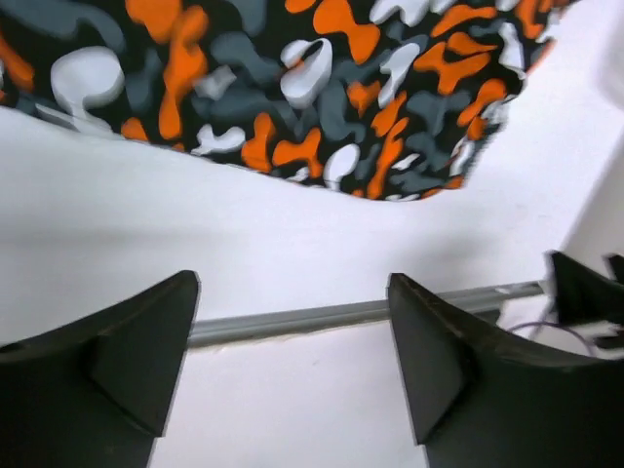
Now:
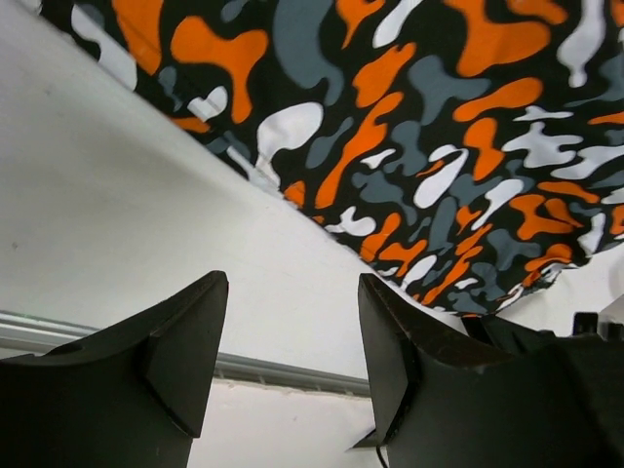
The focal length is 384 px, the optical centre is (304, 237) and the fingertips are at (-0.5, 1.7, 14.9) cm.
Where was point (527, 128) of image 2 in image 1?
out of view
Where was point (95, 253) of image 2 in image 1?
out of view
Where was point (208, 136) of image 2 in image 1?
[10, 100]
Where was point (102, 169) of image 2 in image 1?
out of view
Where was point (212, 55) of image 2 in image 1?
out of view
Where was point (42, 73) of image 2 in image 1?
out of view
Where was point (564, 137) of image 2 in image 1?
out of view
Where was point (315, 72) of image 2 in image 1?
[64, 16]
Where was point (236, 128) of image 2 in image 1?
[28, 86]
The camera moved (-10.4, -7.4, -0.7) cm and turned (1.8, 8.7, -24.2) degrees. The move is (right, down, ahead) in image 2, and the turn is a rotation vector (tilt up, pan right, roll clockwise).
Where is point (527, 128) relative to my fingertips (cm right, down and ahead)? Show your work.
Match in image 1: out of view, so can't triangulate
Estimated depth ≈ 26.6 cm
Right of the camera ≈ 15.7 cm
Down from the camera ≈ -7.7 cm
From the fingertips = (right, down, depth) - fingertips = (15.7, -7.7, 26.6) - (-0.5, 1.7, 14.9) = (16.2, -9.4, 11.7) cm
Between the fingers? no
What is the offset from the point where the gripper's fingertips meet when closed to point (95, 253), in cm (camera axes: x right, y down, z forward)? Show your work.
Match in image 1: out of view, so can't triangulate
Estimated depth ≈ 21.4 cm
Right of the camera ≈ -11.8 cm
Down from the camera ≈ 0.9 cm
From the fingertips = (right, down, depth) - fingertips = (-11.8, 0.9, 21.4) - (-0.5, 1.7, 14.9) = (-11.3, -0.8, 6.5) cm
Between the fingers? no
